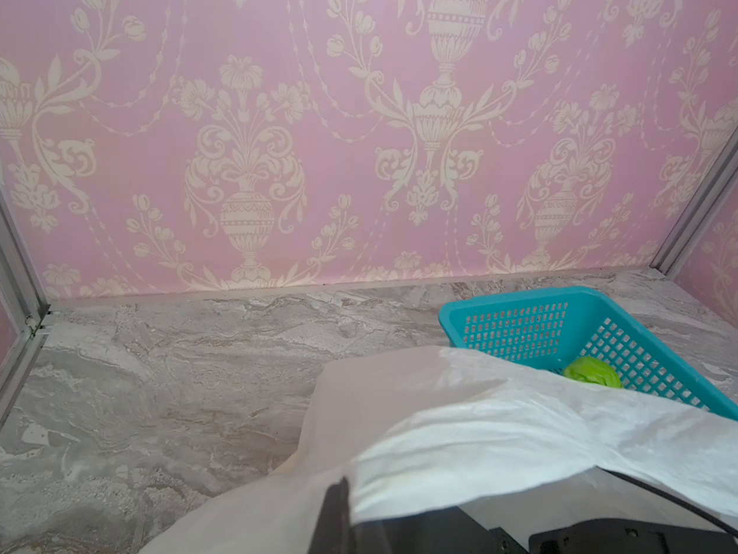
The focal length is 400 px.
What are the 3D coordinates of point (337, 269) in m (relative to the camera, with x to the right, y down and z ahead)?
(-0.058, -0.013, 0.696)

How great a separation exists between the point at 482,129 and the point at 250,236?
1.293 ft

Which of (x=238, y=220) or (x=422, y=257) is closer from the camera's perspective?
(x=238, y=220)

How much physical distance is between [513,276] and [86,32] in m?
0.751

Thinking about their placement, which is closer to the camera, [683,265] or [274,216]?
[274,216]

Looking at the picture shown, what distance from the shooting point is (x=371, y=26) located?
19.81 inches

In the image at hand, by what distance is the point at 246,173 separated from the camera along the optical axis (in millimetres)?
563

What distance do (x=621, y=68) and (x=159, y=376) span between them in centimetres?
78.6

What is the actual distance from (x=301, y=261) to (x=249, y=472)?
33.6cm

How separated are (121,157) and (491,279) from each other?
0.642 m

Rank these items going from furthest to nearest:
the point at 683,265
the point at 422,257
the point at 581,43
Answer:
the point at 683,265, the point at 422,257, the point at 581,43

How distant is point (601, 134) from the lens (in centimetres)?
68.4

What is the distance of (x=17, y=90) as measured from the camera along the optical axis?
441mm

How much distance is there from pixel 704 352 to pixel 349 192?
625mm

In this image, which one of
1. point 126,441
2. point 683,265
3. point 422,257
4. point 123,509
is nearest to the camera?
point 123,509

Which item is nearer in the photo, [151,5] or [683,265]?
[151,5]

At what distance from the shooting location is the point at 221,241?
2.008 feet

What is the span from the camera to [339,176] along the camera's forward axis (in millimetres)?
603

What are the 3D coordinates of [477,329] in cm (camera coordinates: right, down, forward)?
(14.3, 6.6, 53.4)

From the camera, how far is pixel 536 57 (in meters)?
0.582

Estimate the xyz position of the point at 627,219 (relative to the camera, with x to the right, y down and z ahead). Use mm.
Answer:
(510, -107, 814)

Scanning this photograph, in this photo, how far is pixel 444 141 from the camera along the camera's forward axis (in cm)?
61.6

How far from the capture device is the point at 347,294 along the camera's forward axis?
2.203ft
